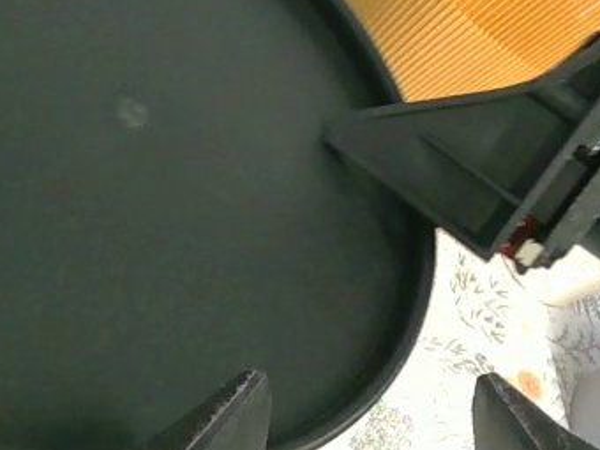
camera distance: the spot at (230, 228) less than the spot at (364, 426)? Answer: yep
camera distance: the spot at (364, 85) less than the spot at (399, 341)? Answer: nope
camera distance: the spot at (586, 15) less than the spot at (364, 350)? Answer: nope
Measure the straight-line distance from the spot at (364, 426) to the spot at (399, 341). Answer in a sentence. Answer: The 3D distance between the spot at (364, 426) and the spot at (399, 341) comes to 32.9cm.
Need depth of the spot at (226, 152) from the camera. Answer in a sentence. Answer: The range from the camera to the spot at (226, 152) is 23.5cm.
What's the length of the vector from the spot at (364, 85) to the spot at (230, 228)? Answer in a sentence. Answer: Measured in 3D, the distance from the spot at (364, 85) to the spot at (230, 228) is 10.5cm.
